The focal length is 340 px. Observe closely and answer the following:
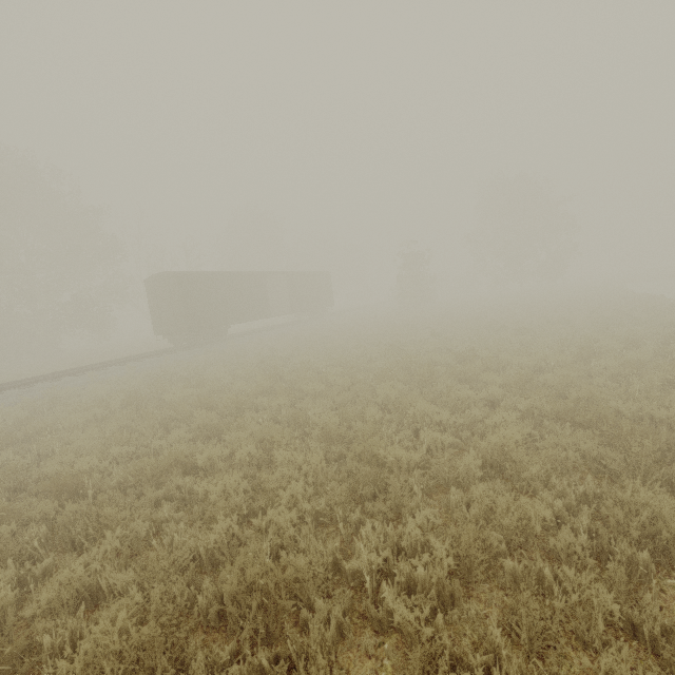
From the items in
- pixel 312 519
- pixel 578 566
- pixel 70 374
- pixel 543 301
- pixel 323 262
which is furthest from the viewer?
pixel 323 262

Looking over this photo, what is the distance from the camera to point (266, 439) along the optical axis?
670cm

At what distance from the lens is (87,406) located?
10906 mm

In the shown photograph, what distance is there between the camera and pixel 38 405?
1185 cm

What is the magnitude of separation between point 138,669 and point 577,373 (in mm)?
9742

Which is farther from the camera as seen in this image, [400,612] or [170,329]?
[170,329]

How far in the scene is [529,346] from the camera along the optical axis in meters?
12.5

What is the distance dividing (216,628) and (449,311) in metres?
26.5

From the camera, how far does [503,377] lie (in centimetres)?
830

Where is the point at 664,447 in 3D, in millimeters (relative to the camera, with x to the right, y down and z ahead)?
(4526, 1523, 4664)

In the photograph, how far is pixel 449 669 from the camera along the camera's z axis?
2.55 m

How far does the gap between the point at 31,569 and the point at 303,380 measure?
8.02 meters

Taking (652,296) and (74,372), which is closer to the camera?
(74,372)

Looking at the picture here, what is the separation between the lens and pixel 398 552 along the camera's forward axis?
12.7 feet

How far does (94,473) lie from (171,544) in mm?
2659

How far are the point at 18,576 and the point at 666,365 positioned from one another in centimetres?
1178

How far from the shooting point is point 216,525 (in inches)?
161

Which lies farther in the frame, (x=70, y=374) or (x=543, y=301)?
(x=543, y=301)

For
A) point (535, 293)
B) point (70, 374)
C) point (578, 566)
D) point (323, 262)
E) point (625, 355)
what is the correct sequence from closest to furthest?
1. point (578, 566)
2. point (625, 355)
3. point (70, 374)
4. point (535, 293)
5. point (323, 262)

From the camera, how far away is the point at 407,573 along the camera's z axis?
336 cm

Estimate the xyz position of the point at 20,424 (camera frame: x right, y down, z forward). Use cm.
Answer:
(-928, 255, 988)
